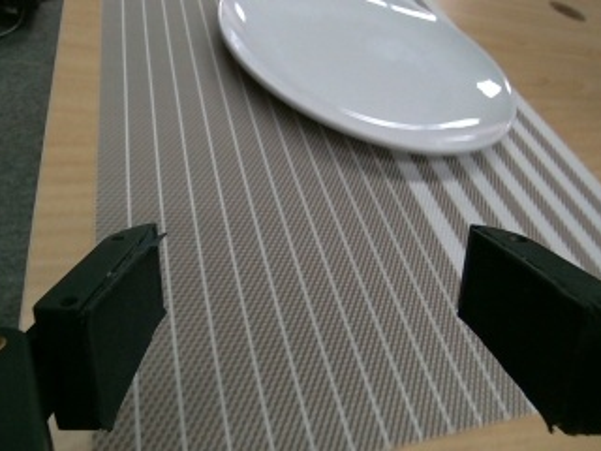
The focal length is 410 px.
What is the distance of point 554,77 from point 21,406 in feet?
1.447

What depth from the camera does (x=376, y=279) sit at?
17.3 cm

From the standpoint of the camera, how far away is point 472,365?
16.1 centimetres

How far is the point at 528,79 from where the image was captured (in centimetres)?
35.3

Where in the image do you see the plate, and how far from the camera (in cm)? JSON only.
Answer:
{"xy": [367, 64], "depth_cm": 28.5}

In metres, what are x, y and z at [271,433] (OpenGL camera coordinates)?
(-0.009, -0.064, -0.125)

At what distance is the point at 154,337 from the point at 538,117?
311 millimetres

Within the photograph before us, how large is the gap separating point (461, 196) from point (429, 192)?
0.064ft

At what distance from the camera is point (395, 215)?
0.660ft

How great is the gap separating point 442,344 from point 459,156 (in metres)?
0.129

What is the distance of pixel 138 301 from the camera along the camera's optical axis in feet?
0.248

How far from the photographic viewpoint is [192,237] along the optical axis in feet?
0.523

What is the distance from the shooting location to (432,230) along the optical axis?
202 mm

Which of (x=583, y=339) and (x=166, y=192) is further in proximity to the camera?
(x=166, y=192)

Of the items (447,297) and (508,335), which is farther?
(447,297)

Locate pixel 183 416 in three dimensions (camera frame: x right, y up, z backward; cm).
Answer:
(-3.5, -5.7, -12.0)

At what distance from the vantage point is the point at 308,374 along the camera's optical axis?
0.139 meters

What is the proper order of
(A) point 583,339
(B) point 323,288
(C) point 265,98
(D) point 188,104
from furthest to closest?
(C) point 265,98 > (D) point 188,104 > (B) point 323,288 > (A) point 583,339
